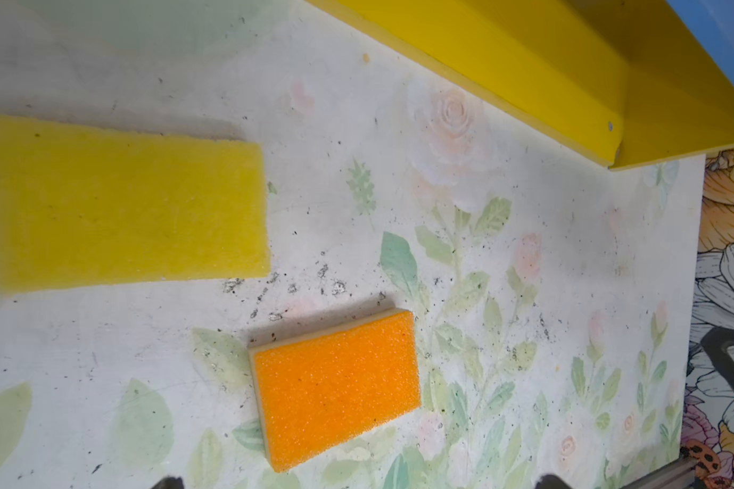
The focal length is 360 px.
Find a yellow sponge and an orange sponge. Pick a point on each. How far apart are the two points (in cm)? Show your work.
Yellow sponge: pixel (110, 207), depth ≈ 16.5 cm
Orange sponge: pixel (337, 380), depth ≈ 23.3 cm
Gap in the image plane ≈ 13.4 cm
Depth gap = 23.3 - 16.5 = 6.8 cm
Distance = √(gap in the image plane² + depth gap²) = √(13.4² + 6.8²) = 15.0 cm
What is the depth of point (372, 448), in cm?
27.4
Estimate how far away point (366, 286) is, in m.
0.262
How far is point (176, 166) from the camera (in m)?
0.179
